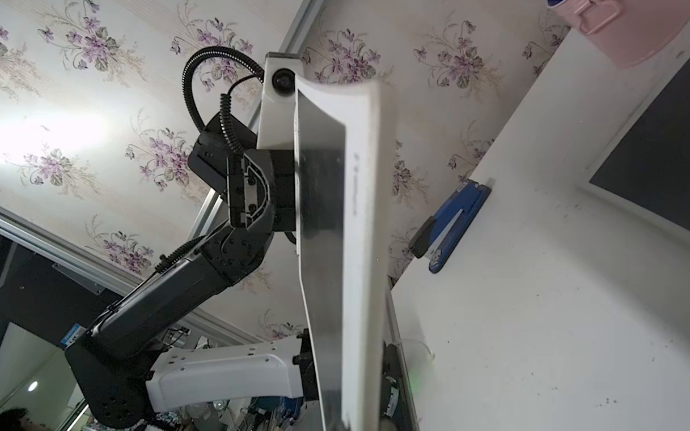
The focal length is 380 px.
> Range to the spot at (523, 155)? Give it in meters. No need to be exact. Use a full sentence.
Measured from the camera, the spot at (523, 155) is 0.54 m away.
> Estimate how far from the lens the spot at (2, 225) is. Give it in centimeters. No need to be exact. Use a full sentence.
Relative to the camera, the spot at (2, 225) sits at a depth of 74 cm.
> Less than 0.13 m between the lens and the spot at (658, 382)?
no
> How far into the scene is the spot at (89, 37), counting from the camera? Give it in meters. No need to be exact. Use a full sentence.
The distance between the lens and the spot at (89, 37) is 0.66 m.
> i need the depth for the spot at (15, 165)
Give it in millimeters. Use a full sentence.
From the lens, the spot at (15, 165) is about 722 mm away.
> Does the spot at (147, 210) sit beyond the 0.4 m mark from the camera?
yes
